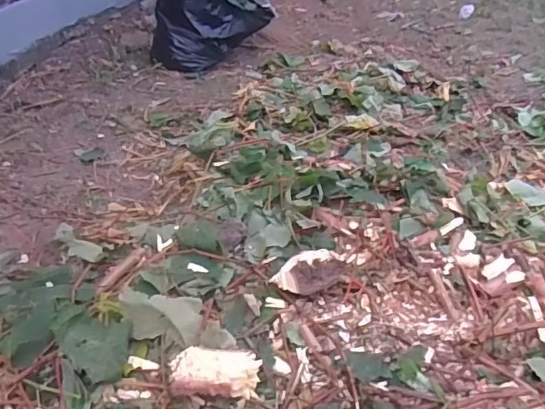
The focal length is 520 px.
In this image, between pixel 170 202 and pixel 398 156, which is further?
pixel 398 156

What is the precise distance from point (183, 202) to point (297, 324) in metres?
0.426

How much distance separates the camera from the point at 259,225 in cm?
107.2

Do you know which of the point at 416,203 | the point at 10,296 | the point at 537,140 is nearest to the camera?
the point at 10,296

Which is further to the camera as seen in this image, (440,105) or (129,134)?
(440,105)

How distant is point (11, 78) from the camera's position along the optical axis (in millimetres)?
1603

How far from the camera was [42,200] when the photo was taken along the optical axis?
115.9 centimetres

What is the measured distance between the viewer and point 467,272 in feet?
3.224

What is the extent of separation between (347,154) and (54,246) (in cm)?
74.4

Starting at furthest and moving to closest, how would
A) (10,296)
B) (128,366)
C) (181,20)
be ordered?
(181,20) → (10,296) → (128,366)

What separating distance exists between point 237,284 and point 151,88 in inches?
38.80

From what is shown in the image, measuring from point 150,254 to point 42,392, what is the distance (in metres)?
0.334

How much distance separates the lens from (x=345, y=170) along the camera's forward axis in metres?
1.292

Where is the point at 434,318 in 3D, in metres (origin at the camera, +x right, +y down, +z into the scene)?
(0.279, 0.196, 0.907)

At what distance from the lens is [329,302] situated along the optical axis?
926 millimetres

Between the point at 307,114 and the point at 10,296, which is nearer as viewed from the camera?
the point at 10,296

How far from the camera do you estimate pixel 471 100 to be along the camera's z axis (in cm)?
172.7

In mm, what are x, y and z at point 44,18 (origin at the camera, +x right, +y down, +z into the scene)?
(-761, -620, 1689)

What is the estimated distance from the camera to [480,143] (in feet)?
4.940

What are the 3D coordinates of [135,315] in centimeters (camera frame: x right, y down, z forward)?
(-22.4, 18.1, 83.9)

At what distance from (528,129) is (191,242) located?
116.3 cm

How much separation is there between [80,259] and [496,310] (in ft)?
2.544

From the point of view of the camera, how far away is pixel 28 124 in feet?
4.660
